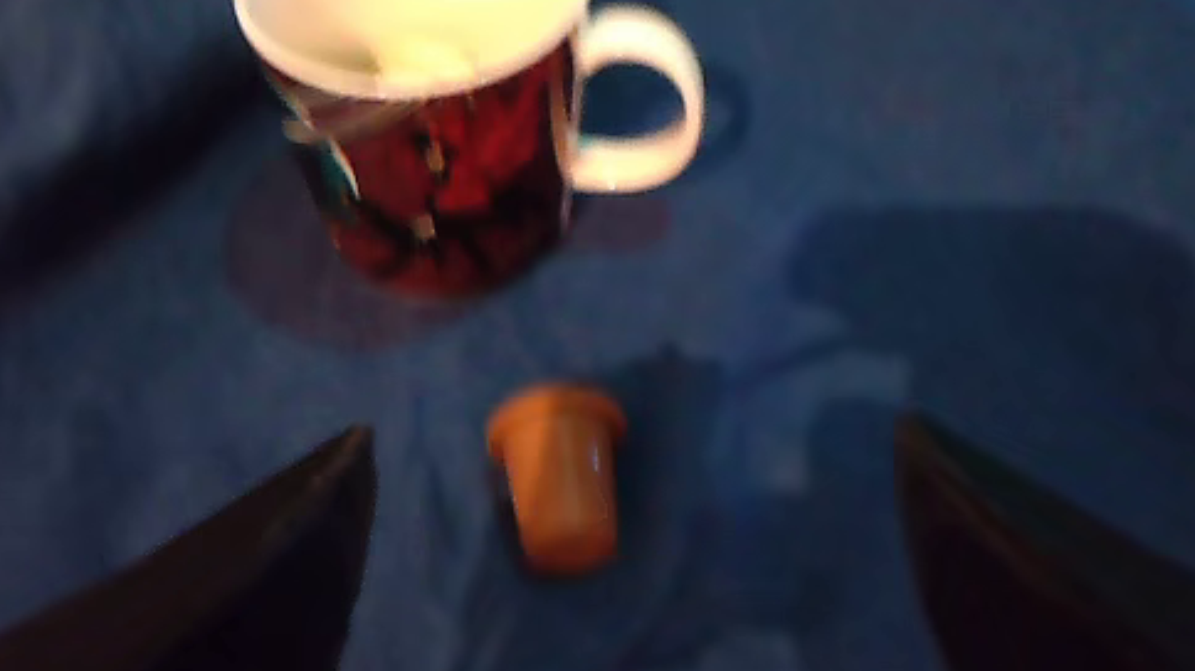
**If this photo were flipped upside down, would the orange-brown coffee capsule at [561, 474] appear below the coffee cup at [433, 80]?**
No.

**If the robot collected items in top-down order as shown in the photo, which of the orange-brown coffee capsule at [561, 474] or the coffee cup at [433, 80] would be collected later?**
The orange-brown coffee capsule.

